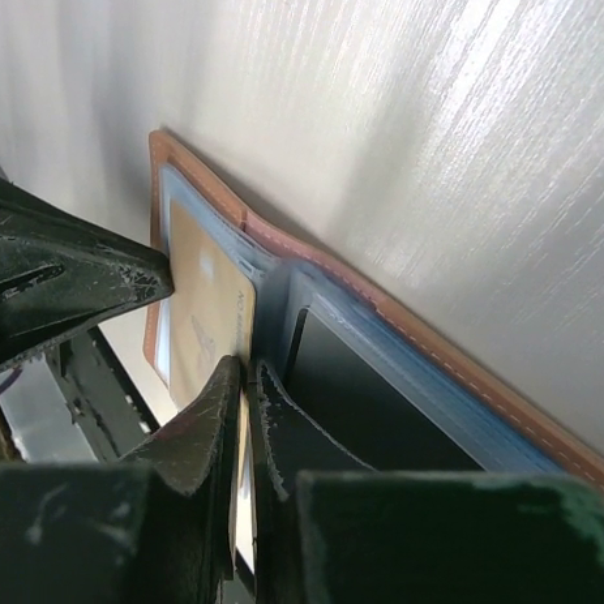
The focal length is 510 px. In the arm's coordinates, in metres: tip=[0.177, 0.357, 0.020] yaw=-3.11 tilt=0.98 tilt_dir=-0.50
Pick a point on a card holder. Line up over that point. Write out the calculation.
Card holder: pixel (444, 399)
Going straight down, the gripper lands at: (270, 356)
Offset right in the picture ≈ 0.061 m
Offset up in the picture ≈ 0.023 m (measured in the arm's xy plane; from this camera angle, the point appears below the landing spot)
Picture right, in the arm's axes = (cos(yaw), sin(yaw)) = (cos(-3.11), sin(-3.11)) = (-1.000, -0.032)
Picture up, in the arm's axes = (-sin(yaw), cos(yaw)) = (0.032, -1.000)
Move = offset right × picture right + offset up × picture up = 0.061 × (-1.000, -0.032) + 0.023 × (0.032, -1.000) = (-0.060, -0.025) m
Target = tip + move = (0.177, 0.357) + (-0.060, -0.025) = (0.117, 0.332) m
Distance to move = √((-0.060)² + (-0.025)²) = 0.065 m
Lined up before the move (within 0.02 m)? 0.065 ≥ 0.02, so no
